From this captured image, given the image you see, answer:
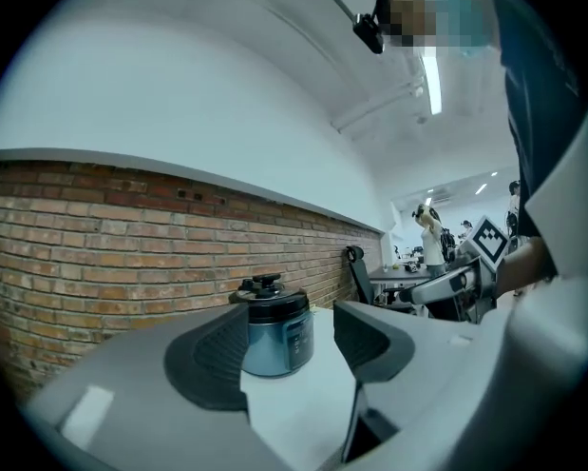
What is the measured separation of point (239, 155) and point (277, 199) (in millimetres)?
323

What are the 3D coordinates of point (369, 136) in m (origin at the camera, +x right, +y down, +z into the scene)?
(1.396, -1.795, 2.143)

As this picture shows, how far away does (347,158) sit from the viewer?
1.72 m

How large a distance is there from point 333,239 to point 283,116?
3.703ft

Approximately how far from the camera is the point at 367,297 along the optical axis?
45.71 inches

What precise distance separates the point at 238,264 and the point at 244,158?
51.6 centimetres

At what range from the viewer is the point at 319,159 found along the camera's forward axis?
1145 millimetres

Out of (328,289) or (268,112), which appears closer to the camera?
(268,112)

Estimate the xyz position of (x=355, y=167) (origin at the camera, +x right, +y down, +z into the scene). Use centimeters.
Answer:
(91.7, -99.5, 192.2)

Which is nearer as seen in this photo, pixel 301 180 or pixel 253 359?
pixel 253 359

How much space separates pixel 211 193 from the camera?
61.4 cm

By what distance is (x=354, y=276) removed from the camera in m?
1.17

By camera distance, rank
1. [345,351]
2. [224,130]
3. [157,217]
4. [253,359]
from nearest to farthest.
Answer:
[345,351] → [253,359] → [157,217] → [224,130]

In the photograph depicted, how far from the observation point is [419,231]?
3.68m

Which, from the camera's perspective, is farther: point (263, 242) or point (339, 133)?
point (339, 133)

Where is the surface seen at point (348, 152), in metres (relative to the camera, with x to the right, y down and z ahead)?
(0.786, -1.190, 1.837)

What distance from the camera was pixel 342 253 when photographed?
4.647 ft

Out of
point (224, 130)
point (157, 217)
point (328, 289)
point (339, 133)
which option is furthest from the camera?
point (339, 133)

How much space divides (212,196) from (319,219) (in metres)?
0.86

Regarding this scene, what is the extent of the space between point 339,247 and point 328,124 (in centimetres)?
155.6

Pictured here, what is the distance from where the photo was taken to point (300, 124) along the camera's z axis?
1054 millimetres

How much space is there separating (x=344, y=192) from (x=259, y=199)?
93.6 cm

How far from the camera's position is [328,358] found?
1.221 feet
